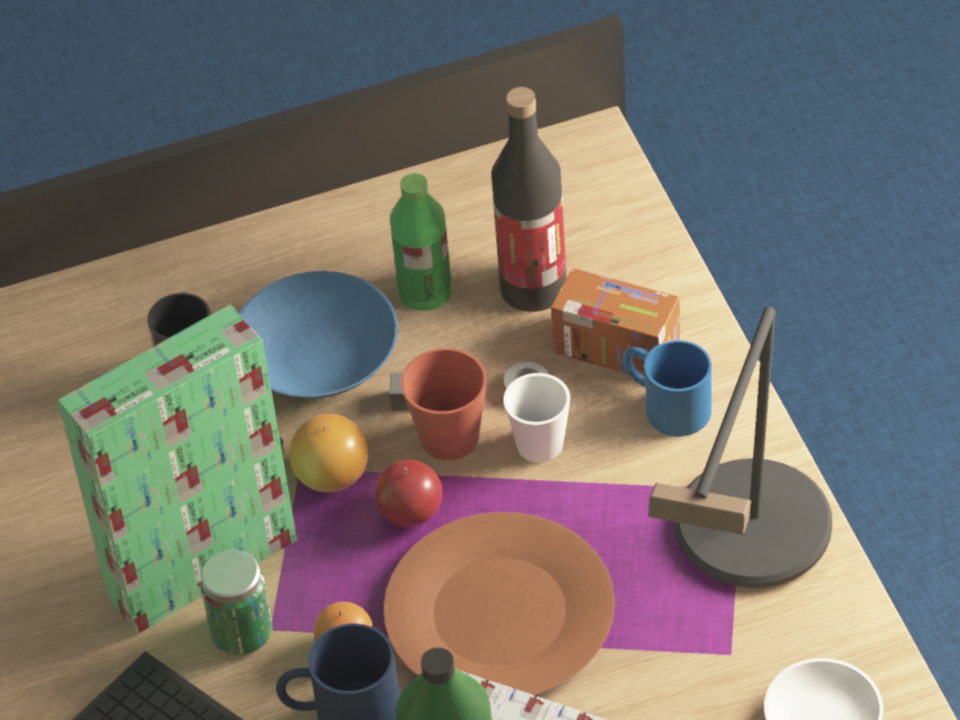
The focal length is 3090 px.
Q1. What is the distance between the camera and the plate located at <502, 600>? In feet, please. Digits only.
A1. 10.5

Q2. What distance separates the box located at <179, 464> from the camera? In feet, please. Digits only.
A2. 10.1

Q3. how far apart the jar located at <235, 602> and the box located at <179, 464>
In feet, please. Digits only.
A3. 0.5

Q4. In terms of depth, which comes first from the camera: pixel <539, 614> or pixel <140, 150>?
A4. pixel <539, 614>

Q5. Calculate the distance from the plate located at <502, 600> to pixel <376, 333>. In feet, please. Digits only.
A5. 1.3

